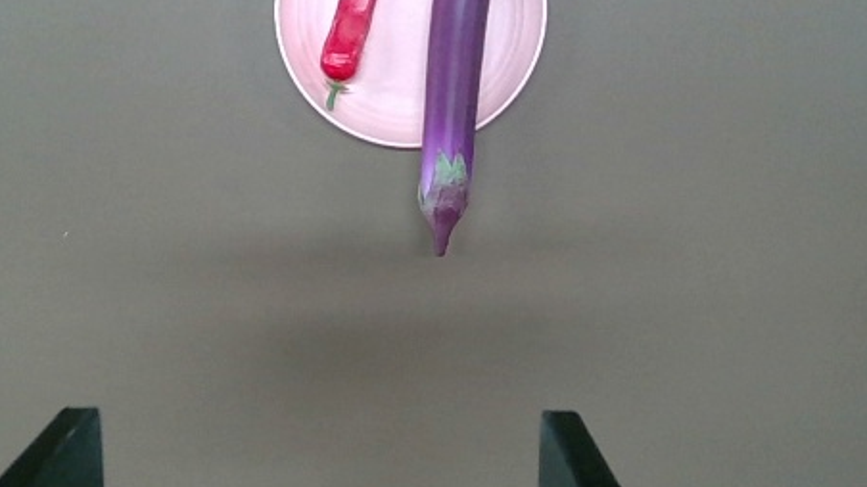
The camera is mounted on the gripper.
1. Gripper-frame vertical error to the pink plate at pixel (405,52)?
up by 0.098 m
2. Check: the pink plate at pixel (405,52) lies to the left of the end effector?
no
